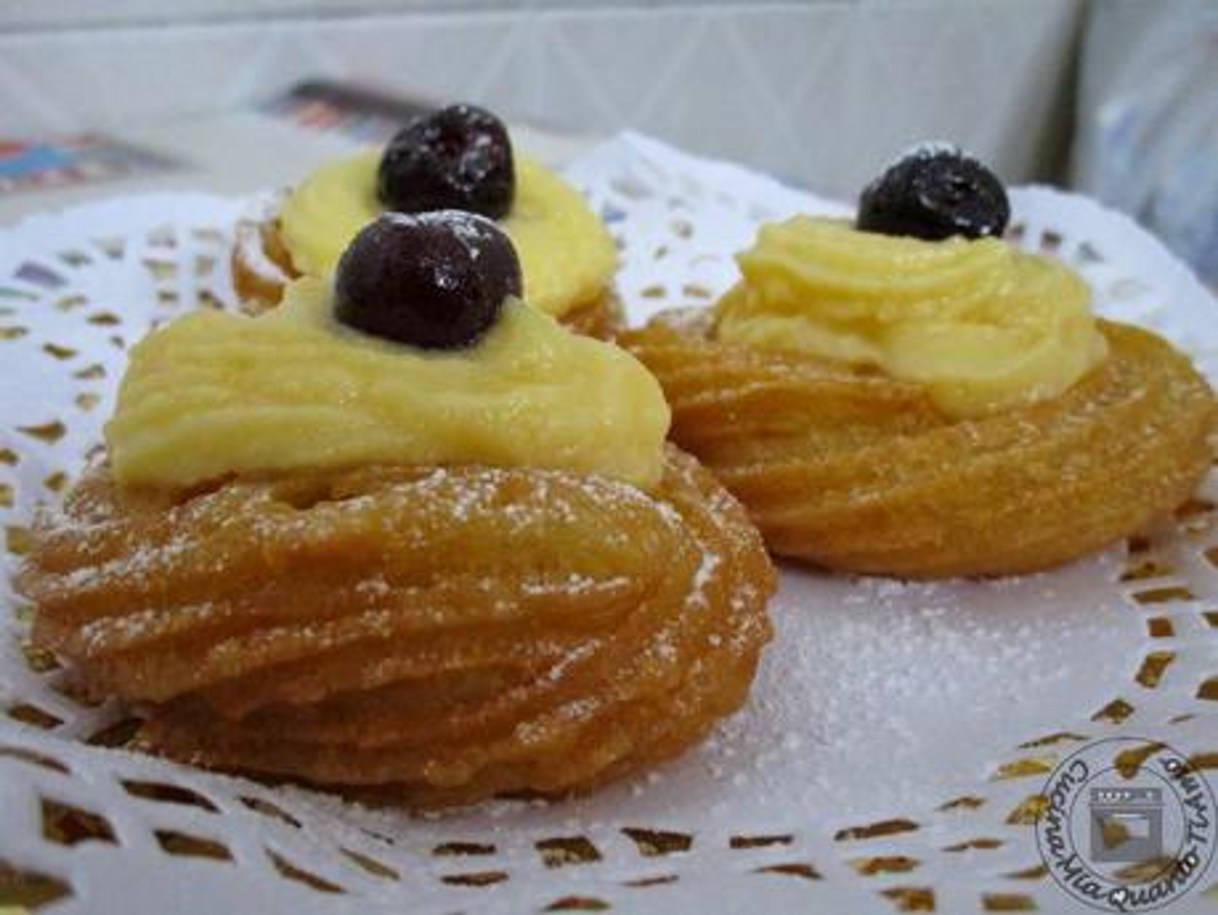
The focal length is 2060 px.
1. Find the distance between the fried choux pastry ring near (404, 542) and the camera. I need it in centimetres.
About 22.5 cm
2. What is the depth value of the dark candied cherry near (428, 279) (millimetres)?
About 241 mm
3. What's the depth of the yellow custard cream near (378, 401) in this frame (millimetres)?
About 238 mm
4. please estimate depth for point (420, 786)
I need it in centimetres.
About 23.0 cm
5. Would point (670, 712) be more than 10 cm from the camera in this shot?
Yes
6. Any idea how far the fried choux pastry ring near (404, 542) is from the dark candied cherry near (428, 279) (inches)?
About 1.3 in
